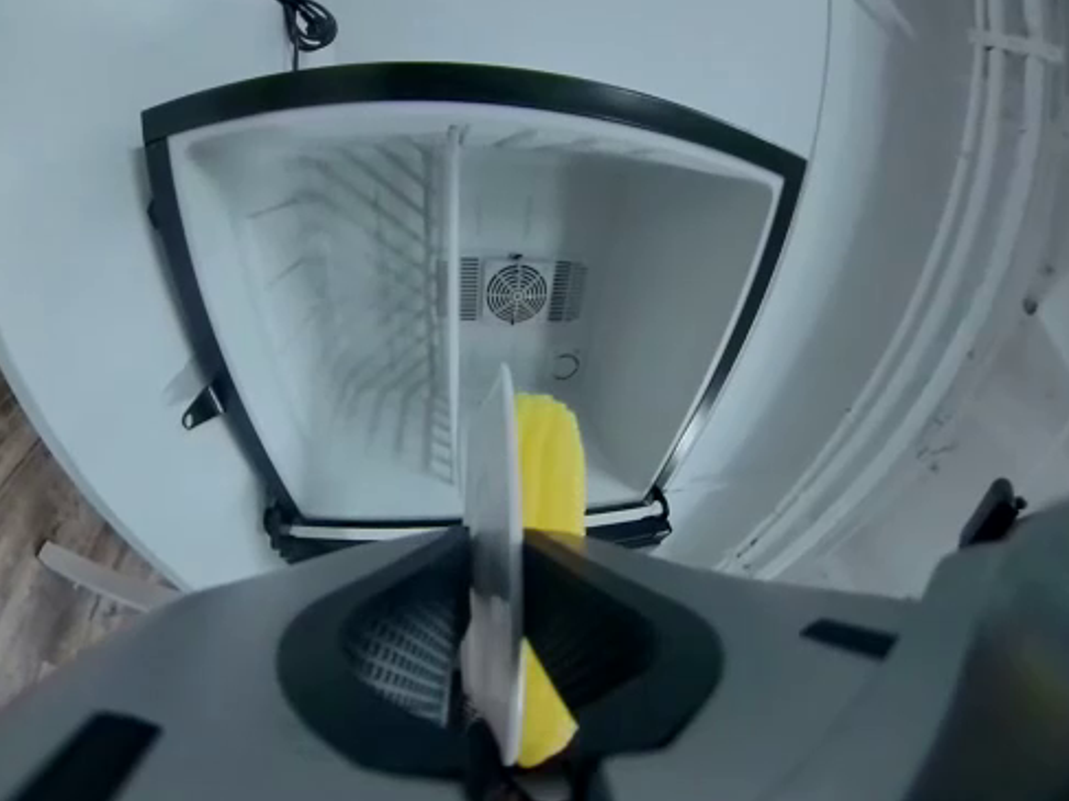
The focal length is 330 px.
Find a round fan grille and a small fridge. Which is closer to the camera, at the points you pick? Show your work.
Round fan grille: pixel (516, 292), depth ≈ 42.0 cm
Small fridge: pixel (376, 238), depth ≈ 37.1 cm
Depths: 37.1 < 42.0
Closer to the camera: small fridge
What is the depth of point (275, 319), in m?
0.273
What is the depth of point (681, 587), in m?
0.063
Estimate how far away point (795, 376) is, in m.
1.332
